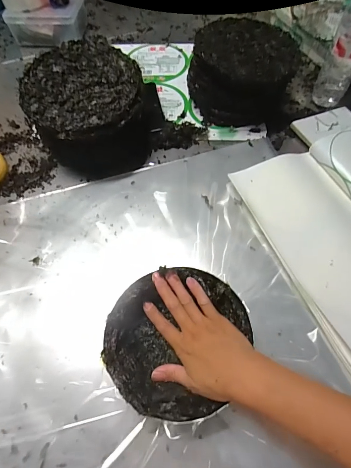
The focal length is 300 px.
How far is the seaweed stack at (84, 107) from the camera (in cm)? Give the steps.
Edge pixels: (89, 35), (89, 179)
Physical size ≈ 26.7 cm
Apparent size = 179 - 35 = 144 px
Distance = focal length · physical size / apparent size = 300 · 26.7 / 144 = 55.6 cm
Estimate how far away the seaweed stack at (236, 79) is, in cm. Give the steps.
Edge pixels: (187, 72), (296, 72)
Physical size ≈ 22.4 cm
Apparent size = 296 - 187 = 109 px
Distance = focal length · physical size / apparent size = 300 · 22.4 / 109 = 61.7 cm
